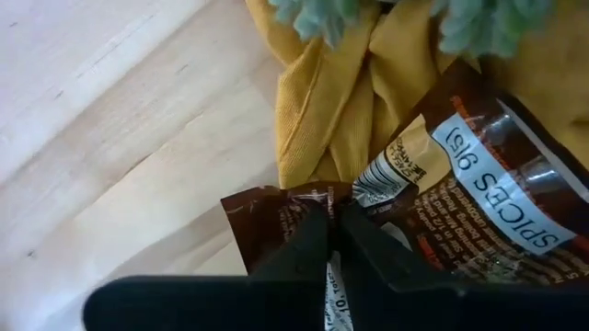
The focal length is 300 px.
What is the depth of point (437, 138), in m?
0.088
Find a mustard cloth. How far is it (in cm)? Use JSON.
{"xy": [352, 87], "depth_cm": 10.5}
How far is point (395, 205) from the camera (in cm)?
9.7
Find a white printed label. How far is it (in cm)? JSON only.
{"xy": [518, 217], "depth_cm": 8.2}
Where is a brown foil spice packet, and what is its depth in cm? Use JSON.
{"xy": [473, 180], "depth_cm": 8.4}
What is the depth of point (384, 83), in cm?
10.2
